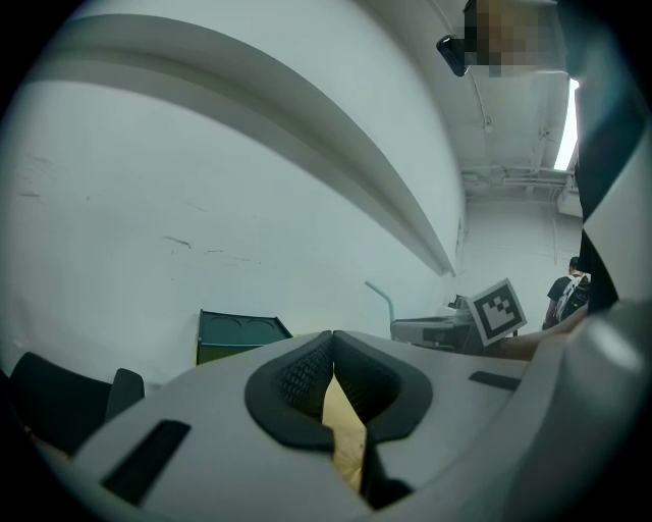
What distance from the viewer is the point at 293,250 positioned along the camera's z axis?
51.0 centimetres

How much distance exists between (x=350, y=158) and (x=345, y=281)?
0.53 m

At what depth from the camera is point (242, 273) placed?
0.42 m

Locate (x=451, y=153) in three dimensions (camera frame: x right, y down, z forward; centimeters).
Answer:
(143.0, -123.2, 129.0)

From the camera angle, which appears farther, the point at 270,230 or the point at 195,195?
the point at 270,230

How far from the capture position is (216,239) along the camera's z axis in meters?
0.36

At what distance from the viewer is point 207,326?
0.982 ft

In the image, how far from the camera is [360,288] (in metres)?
0.76

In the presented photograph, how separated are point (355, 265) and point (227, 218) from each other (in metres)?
0.54

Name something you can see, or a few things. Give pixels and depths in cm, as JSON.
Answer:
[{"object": "straw", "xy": [391, 308], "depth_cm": 100.2}]

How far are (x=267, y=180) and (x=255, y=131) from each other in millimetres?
164

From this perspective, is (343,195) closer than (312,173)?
No

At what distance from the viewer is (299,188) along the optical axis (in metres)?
0.48

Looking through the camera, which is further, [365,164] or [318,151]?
[365,164]

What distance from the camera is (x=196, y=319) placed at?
13.39 inches

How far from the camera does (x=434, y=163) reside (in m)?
0.87

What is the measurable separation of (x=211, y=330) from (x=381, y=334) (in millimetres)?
1056

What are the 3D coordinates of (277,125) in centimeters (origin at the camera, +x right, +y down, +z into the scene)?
(-16.4, -42.7, 38.8)
